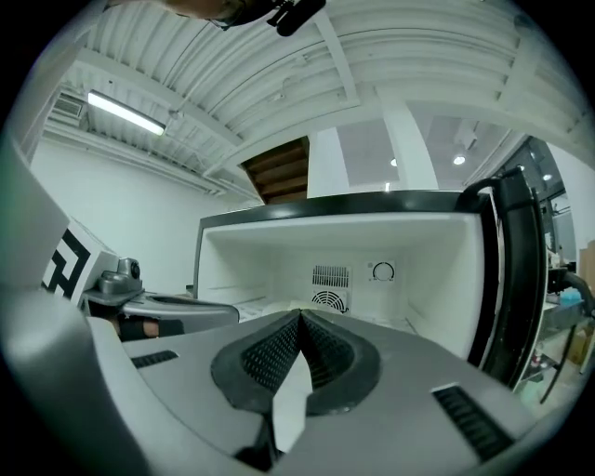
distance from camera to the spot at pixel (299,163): 279.4 centimeters
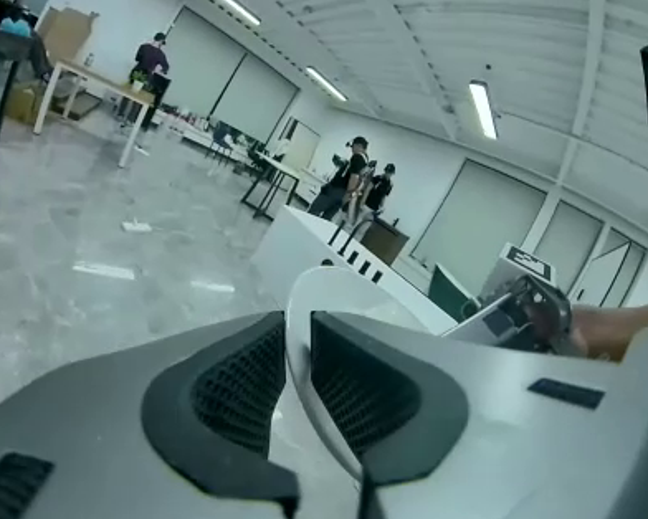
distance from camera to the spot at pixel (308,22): 368.4 centimeters
